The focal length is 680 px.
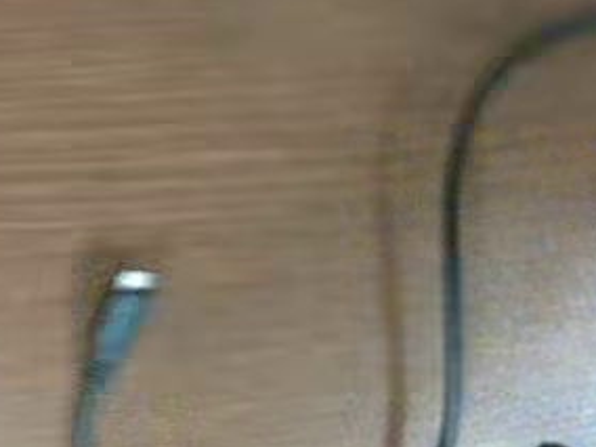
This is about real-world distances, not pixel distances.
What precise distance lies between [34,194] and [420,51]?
148 millimetres

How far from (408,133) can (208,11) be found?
0.08 m

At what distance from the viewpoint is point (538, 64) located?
0.861 feet

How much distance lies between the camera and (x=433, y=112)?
257 millimetres

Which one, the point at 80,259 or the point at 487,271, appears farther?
the point at 487,271

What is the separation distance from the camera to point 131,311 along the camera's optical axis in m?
0.24

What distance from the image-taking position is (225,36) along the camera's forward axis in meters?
0.24

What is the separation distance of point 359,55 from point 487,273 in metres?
0.09

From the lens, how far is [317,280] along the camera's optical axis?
0.25 meters

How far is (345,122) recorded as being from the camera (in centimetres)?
25.1

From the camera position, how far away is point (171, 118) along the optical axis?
24.0 centimetres

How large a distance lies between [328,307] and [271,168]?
0.06 meters

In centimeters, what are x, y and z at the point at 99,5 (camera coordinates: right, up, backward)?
(-7.0, 7.7, -23.3)

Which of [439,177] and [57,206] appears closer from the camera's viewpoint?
[57,206]

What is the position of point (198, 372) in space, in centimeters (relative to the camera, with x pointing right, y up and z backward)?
(-3.7, -5.5, -24.8)

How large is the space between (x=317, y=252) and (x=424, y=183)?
47 mm

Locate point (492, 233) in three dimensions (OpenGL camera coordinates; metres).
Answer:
(0.071, -0.004, -0.264)

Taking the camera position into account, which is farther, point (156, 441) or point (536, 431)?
point (536, 431)

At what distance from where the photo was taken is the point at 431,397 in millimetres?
265

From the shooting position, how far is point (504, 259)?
26.6 cm
